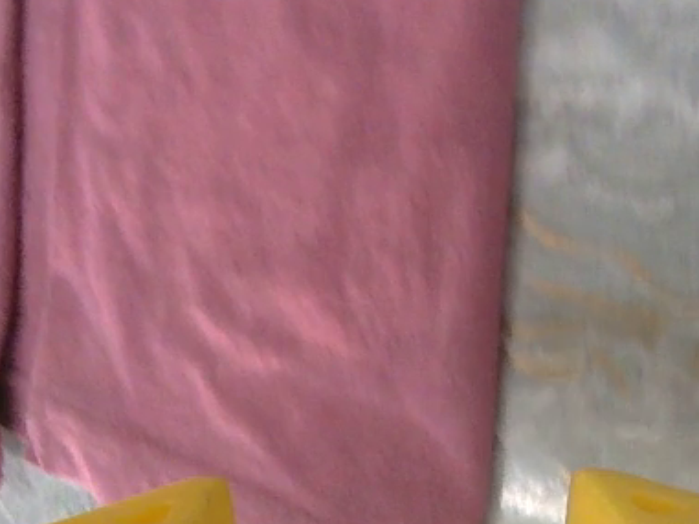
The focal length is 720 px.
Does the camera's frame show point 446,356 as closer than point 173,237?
Yes

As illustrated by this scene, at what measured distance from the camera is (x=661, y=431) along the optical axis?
10.6cm

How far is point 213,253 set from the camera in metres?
0.159

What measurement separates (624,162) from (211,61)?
88 millimetres

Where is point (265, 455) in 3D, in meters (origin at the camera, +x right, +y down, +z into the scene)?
(-0.017, 0.041, 0.153)

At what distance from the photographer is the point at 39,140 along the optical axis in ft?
0.633

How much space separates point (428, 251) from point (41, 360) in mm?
125

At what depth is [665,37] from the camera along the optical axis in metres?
0.099

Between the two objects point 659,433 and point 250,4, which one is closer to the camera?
point 659,433

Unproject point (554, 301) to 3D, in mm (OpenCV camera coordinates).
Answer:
(33, 6, 114)

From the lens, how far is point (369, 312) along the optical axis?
0.134 m

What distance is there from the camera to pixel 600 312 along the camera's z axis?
0.110 meters

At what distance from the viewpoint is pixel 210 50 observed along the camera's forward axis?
0.495ft

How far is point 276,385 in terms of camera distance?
15.0cm

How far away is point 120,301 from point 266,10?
0.268 feet

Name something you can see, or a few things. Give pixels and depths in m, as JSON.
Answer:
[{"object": "maroon shirt", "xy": [244, 163], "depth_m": 0.150}]

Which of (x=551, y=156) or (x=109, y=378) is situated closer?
(x=551, y=156)

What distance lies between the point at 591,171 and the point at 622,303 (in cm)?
2.1
